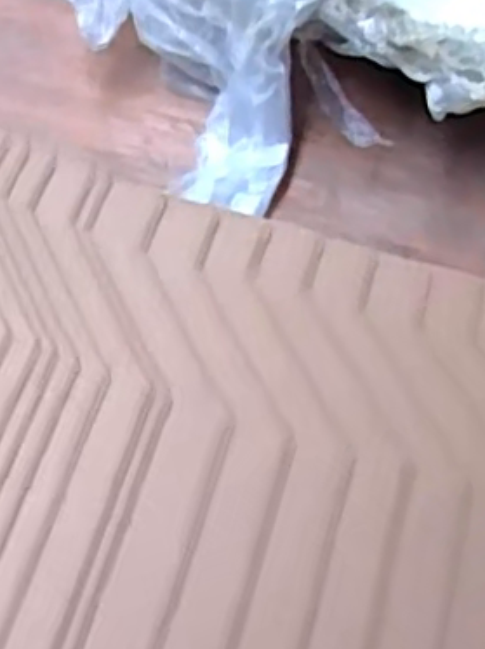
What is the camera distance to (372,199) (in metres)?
0.41

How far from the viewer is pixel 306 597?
323 millimetres

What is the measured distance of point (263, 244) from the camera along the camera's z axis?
0.37 metres

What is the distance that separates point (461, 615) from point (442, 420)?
6.1 centimetres

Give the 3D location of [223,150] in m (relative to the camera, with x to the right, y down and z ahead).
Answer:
(-0.008, -0.072, 0.413)

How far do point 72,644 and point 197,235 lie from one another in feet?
0.46

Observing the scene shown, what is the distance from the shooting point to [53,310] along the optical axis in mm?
349

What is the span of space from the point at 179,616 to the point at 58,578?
3.8 centimetres

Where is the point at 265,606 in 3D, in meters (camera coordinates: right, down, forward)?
(0.007, 0.084, 0.321)

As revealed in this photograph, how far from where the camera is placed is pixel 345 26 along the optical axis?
369 mm

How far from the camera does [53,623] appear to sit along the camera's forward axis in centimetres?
31.5

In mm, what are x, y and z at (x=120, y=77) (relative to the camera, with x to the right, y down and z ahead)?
(-53, -108, 434)

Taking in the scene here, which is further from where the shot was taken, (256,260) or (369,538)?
(256,260)

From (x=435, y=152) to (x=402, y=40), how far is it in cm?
7.6

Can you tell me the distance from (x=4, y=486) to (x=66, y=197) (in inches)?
4.16

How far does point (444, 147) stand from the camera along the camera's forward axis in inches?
16.70

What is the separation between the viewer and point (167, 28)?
15.97 inches

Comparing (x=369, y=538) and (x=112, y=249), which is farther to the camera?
(x=112, y=249)

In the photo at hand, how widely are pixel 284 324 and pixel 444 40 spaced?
0.388 feet

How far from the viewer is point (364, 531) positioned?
1.082ft
